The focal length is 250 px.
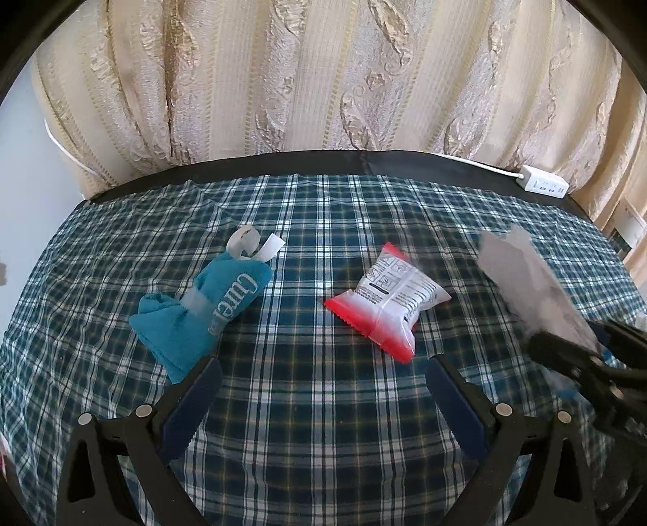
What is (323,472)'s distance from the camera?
108mm

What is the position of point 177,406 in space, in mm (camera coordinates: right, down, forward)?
(-48, 40, 64)

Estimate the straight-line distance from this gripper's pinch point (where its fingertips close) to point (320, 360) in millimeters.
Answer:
26

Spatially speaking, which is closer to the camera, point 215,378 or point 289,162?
point 215,378

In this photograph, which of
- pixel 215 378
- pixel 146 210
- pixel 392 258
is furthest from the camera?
pixel 146 210

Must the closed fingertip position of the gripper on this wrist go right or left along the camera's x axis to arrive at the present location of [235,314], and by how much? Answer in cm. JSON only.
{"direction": "left", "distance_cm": 5.4}

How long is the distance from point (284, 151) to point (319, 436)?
363 mm

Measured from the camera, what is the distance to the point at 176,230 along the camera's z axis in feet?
0.755

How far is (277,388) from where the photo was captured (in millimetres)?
140

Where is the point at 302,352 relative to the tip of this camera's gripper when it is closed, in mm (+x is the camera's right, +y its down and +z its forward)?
(-15, 8, 25)

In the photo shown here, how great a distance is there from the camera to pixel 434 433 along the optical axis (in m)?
0.120

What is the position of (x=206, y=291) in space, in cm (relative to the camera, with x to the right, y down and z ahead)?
(-6.8, 0.4, 13.3)

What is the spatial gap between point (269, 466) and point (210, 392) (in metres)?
0.064

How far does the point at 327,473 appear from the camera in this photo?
10.8 centimetres

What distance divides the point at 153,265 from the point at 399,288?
0.221 metres

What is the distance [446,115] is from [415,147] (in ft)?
0.259

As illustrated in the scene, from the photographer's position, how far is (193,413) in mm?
72

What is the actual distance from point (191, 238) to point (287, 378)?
0.557 ft

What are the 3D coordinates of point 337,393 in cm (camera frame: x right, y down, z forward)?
(0.7, 6.4, 14.0)

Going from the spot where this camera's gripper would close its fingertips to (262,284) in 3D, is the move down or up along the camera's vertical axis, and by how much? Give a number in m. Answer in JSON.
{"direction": "up", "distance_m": 0.035}

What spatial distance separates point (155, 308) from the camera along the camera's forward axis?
12.3 cm

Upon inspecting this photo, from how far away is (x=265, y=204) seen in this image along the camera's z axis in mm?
256

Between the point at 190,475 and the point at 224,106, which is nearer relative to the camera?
the point at 190,475

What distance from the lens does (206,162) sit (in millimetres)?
332

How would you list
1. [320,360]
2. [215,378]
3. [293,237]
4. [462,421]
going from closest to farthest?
[462,421], [215,378], [320,360], [293,237]

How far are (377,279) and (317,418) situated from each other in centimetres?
9.6

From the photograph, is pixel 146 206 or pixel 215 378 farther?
pixel 146 206
